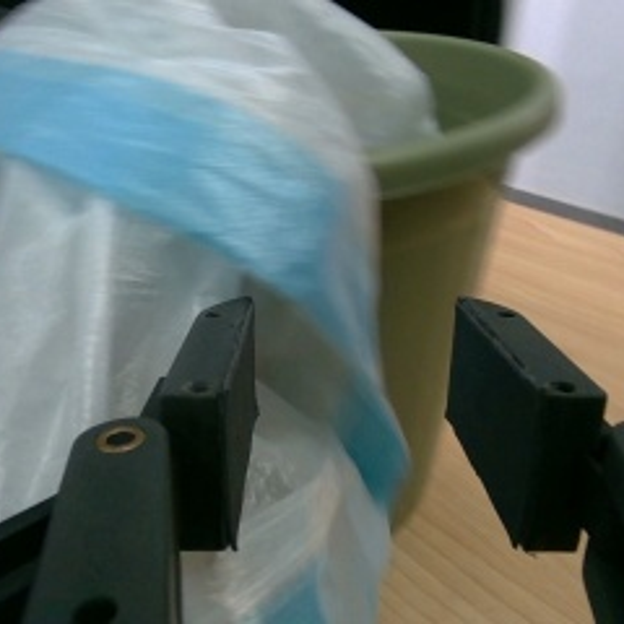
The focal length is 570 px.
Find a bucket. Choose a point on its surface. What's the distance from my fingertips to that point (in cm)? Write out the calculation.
Where the fingertips would meet: pixel (350, 355), depth ≈ 11.2 cm
Bucket: pixel (438, 175), depth ≈ 15.1 cm
Forward = object depth - fingertip depth = 15.1 - 11.2 = 3.9 cm
Right of the fingertips ≈ 2.7 cm
Down from the fingertips ≈ -4.5 cm
Total distance = √(forward² + right² + down²) = √(3.9² + 2.7² + (-4.5)²) = 6.5 cm
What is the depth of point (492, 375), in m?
0.085
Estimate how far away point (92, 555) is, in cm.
5.1
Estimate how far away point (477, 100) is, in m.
0.243
